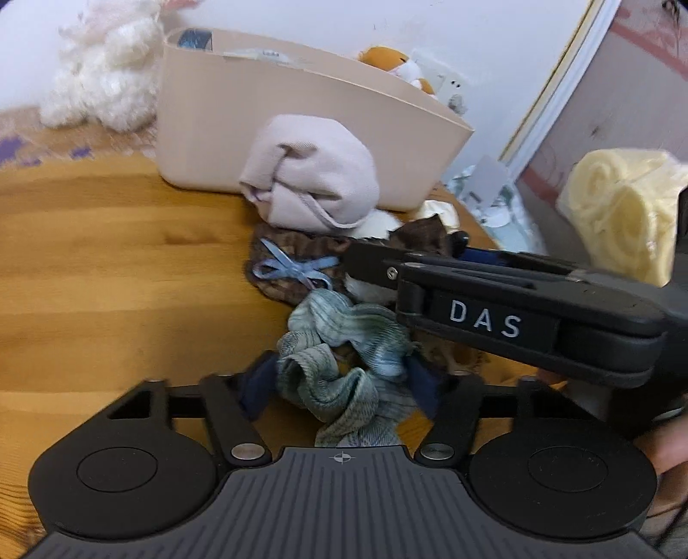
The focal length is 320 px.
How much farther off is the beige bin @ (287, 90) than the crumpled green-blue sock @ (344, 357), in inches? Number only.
1.9
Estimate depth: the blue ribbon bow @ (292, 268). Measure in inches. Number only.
7.1
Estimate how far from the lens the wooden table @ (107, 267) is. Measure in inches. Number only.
6.4
